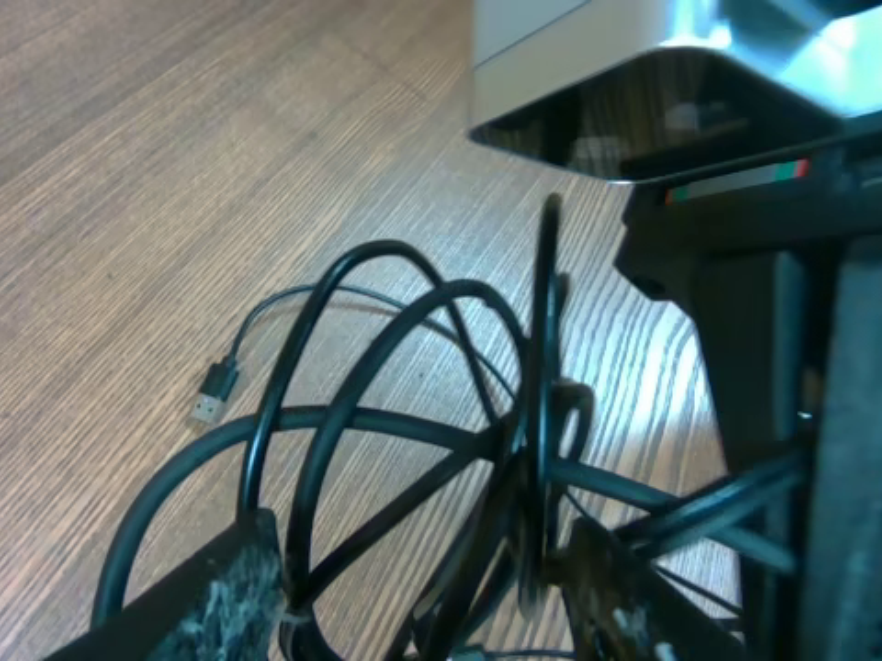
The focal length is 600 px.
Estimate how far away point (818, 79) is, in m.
0.074
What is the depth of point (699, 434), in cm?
39.4
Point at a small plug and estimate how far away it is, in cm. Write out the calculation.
Pixel: (219, 382)
Edges: (203, 422), (226, 364)
Size in the image = √((226 - 203)² + (422 - 364)²) = 62 px
Real size ≈ 3.1 cm
Depth = focal length × real size / size in the image = 600 × 3.1 / 62 = 30.0 cm
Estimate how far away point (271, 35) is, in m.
0.425
